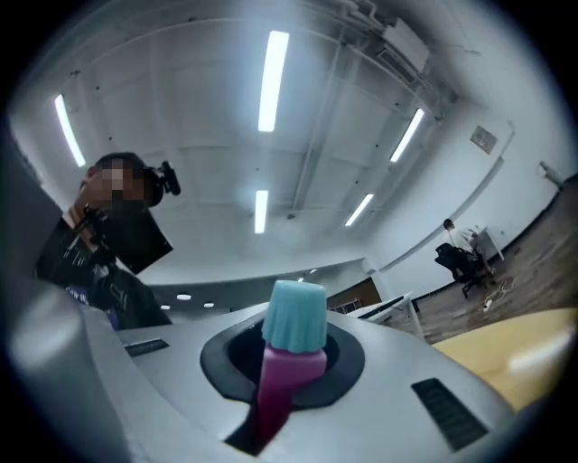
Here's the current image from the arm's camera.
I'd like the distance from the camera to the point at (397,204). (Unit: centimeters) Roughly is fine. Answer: 423cm
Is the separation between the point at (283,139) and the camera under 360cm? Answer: yes
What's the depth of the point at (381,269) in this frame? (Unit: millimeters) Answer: 5156mm
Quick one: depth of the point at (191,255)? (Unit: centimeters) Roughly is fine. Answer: 420cm
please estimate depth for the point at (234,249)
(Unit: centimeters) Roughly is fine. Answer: 484cm
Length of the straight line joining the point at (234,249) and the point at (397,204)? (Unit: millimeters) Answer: 6279mm
